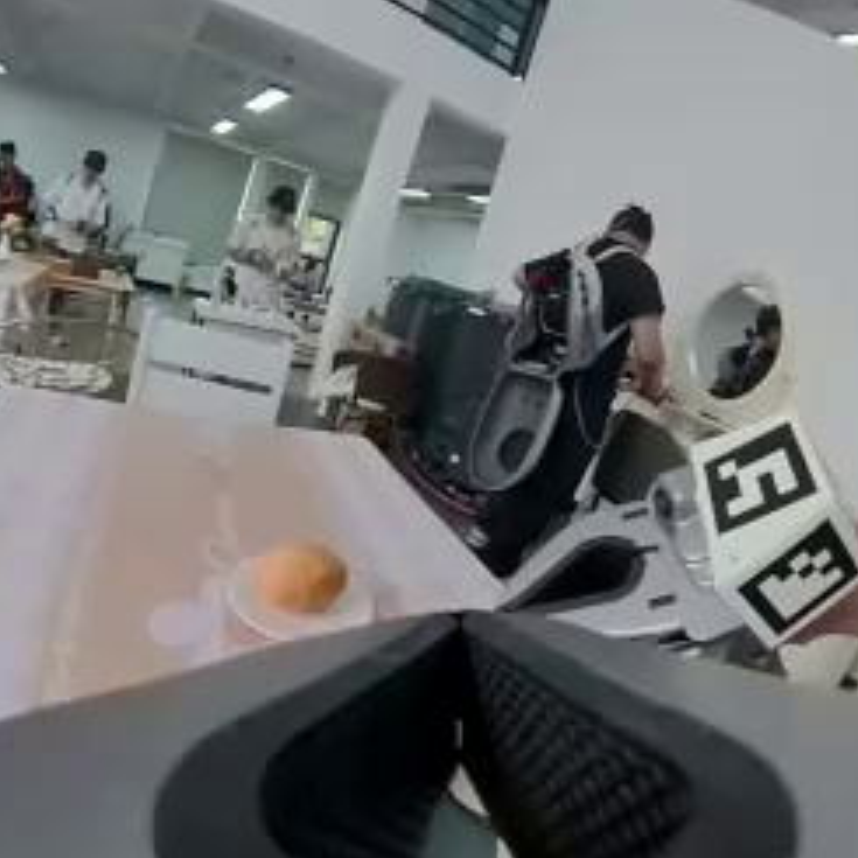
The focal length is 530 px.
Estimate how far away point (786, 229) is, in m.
2.306
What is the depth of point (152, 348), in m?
1.160
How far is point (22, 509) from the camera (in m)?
0.476
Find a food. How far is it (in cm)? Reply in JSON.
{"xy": [295, 576], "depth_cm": 48.2}
